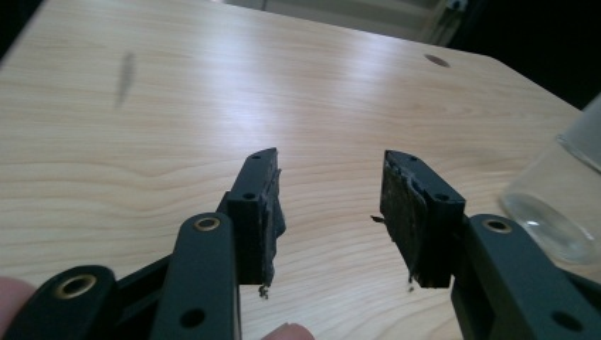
Tell me if the surface at (458, 14) is beyond 96 centimeters from the camera.
yes

Guess how far the jar located at (560, 191) is from the lens. (Unit: centimeters) No need to be exact. Answer in a sentence.
From the viewpoint of this photo, the jar located at (560, 191) is 21 centimeters away.

How far apart, point to point, are the surface at (284, 285) and the jar located at (560, 191)? (Unit: centimeters) No need to be exact. Answer in a sentence.
A string stretched from the surface at (284, 285) to the jar located at (560, 191) would measure 20 centimeters.

distance camera the surface at (179, 115)
(Unit: centimeters) No need to be exact. Answer in a sentence.
The surface at (179, 115) lies at roughly 22 centimeters from the camera.

Which has more distance from the camera: the surface at (84, 207) or the surface at (328, 123)? Answer in a sentence.
Seen from the camera, of the surface at (328, 123) and the surface at (84, 207) the further one is the surface at (328, 123).

